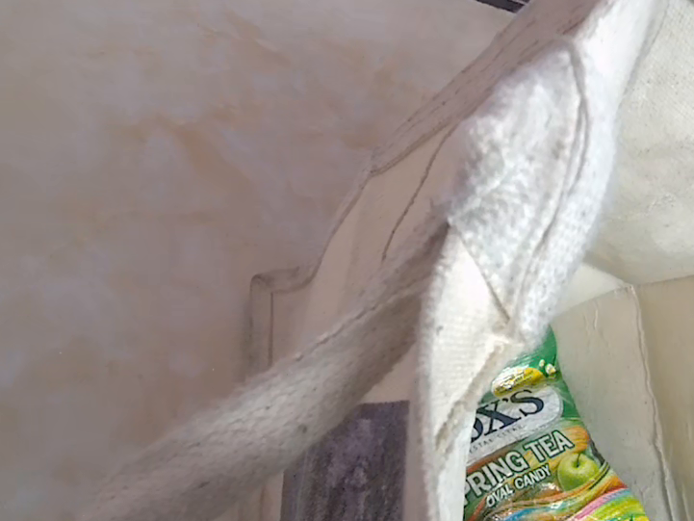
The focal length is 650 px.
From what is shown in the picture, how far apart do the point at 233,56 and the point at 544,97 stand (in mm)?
387

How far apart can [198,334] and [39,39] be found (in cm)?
18.7

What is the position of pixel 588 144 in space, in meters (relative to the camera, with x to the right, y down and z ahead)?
(0.039, -0.017, 0.102)

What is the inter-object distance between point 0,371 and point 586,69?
0.31 meters

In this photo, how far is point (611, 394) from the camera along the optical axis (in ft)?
1.03

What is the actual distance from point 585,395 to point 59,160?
30.7 centimetres

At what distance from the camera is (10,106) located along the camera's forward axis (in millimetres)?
395

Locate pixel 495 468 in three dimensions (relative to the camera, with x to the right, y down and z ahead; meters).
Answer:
(0.071, 0.092, 0.291)

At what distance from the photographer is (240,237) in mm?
400

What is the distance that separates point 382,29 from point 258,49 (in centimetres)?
10.4

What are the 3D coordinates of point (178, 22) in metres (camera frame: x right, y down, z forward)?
(-0.102, -0.138, 0.459)

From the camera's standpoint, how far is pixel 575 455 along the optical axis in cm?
29.7

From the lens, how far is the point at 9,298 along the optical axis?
13.60 inches

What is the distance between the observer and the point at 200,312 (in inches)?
14.59

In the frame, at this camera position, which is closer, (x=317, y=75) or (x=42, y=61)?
(x=42, y=61)

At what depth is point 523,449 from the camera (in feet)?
0.97

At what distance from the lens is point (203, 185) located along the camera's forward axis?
1.341ft

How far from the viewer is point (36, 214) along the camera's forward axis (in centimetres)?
37.0

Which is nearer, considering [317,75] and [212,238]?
[212,238]

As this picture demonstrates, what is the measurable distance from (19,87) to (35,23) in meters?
0.04
